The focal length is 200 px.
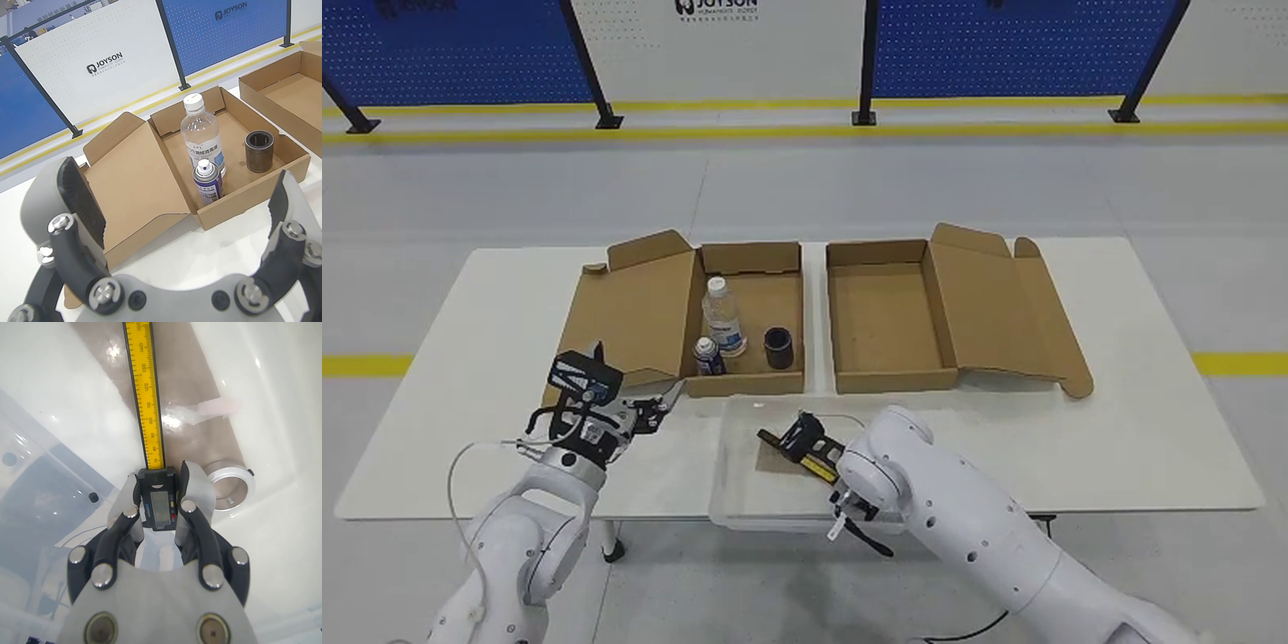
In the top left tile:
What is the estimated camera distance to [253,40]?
2277 millimetres

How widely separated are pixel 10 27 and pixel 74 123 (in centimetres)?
147.0

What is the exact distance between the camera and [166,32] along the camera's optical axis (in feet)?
6.830

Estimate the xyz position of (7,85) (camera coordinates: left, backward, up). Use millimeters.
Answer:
(1608, -2113, 783)

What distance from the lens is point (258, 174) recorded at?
37.9 cm

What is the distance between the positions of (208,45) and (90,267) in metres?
2.638

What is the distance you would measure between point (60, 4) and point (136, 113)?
1.684 meters

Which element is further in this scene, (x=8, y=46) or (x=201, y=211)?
(x=8, y=46)

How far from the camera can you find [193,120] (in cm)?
31.5

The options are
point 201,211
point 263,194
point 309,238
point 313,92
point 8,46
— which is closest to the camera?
point 309,238

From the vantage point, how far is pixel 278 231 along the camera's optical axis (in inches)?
3.07

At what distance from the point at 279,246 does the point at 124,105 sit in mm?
2599

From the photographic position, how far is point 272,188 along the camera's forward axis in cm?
32.1

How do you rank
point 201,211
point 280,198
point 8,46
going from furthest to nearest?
point 8,46
point 201,211
point 280,198

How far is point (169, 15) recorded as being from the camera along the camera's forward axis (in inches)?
78.41

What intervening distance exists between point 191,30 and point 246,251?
2.408m

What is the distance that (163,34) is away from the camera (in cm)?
209.6

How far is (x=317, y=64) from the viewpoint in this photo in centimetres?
48.3

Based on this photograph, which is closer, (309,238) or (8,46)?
(309,238)

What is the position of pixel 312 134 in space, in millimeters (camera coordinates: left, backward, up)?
(-284, -344, 50)

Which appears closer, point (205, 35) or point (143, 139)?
point (143, 139)

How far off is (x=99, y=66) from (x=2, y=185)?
1734 mm

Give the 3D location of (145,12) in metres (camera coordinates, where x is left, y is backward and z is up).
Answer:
(0.159, -1.949, 1.484)
